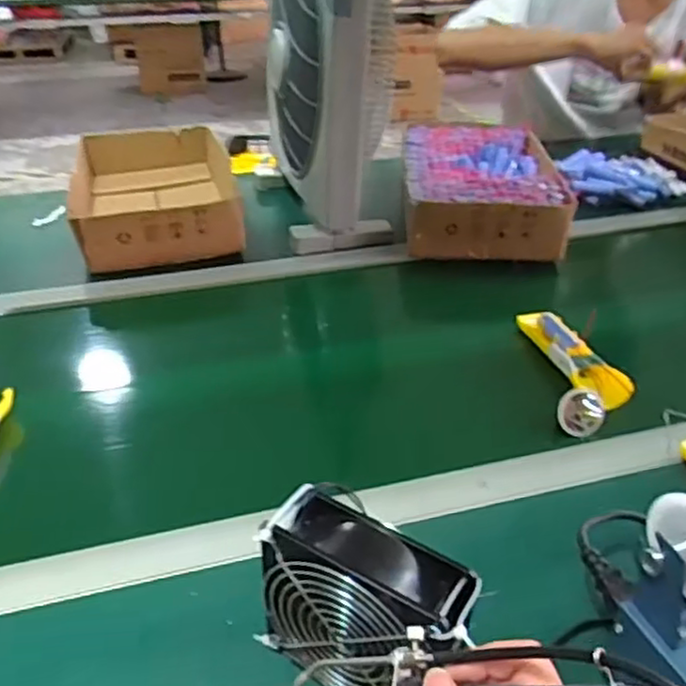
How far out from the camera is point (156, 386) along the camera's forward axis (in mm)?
1223

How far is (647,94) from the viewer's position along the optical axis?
53.32 inches

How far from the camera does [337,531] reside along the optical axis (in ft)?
1.357

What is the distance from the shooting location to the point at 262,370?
46.47 inches

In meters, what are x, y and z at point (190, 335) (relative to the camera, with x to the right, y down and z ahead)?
(-0.269, -0.014, 1.206)

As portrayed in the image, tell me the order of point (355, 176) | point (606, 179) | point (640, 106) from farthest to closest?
point (640, 106)
point (606, 179)
point (355, 176)

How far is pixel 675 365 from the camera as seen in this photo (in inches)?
59.25

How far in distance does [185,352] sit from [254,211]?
0.902ft

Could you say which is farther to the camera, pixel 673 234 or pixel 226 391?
pixel 673 234

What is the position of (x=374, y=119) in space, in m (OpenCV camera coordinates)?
(0.041, -0.288, 0.884)

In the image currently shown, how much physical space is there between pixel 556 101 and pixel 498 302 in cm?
58.2

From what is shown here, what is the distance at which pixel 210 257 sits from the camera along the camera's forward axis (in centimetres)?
91.8

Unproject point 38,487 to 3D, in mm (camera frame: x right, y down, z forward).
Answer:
(-546, 258, 1227)

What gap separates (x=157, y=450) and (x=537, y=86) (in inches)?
38.46

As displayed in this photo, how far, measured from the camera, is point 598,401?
0.643 m

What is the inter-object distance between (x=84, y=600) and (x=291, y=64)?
0.710 metres

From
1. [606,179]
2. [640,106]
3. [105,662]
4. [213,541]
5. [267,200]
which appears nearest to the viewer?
[105,662]

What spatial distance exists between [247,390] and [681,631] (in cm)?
87.8

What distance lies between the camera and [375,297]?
40.98 inches

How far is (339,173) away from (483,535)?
50.9 cm

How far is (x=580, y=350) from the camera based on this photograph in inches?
27.60

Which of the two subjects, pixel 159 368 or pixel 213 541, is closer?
pixel 213 541

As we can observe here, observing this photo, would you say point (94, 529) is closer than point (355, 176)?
No
